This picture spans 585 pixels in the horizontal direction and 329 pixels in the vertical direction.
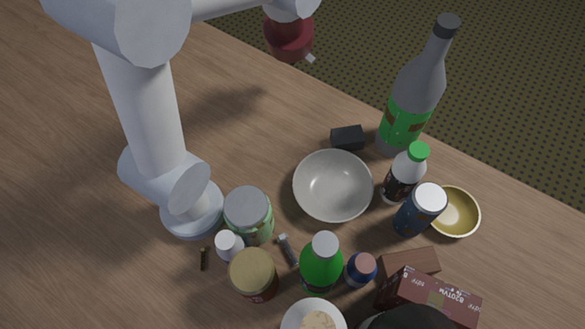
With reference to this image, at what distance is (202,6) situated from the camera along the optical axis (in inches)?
13.40

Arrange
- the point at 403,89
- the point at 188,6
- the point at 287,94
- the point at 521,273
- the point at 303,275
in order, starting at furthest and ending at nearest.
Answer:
the point at 287,94
the point at 521,273
the point at 403,89
the point at 303,275
the point at 188,6

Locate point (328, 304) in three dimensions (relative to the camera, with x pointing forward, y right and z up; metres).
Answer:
(0.398, 0.041, -0.158)

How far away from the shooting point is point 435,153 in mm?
701

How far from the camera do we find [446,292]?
1.401 ft

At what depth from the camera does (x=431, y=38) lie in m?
0.47

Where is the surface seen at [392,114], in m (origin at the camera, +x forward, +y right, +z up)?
(0.599, 0.171, 0.085)

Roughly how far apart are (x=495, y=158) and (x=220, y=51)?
145.7 cm

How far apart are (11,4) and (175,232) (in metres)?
0.84

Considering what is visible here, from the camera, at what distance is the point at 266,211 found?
1.760 feet

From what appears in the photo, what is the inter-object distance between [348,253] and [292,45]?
0.36m

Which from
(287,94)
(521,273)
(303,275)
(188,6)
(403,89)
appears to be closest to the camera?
(188,6)

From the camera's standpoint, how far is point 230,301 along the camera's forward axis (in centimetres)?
58.4

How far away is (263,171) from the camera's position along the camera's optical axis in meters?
0.69

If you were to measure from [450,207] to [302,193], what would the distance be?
0.27 metres

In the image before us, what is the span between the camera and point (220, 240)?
1.678ft

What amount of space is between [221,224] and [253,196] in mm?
131

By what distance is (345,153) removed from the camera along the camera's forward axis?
66.3 centimetres

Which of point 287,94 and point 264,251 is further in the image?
point 287,94

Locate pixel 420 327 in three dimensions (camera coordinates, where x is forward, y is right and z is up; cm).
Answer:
(31.3, 11.4, -14.5)

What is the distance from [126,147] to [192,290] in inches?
10.53
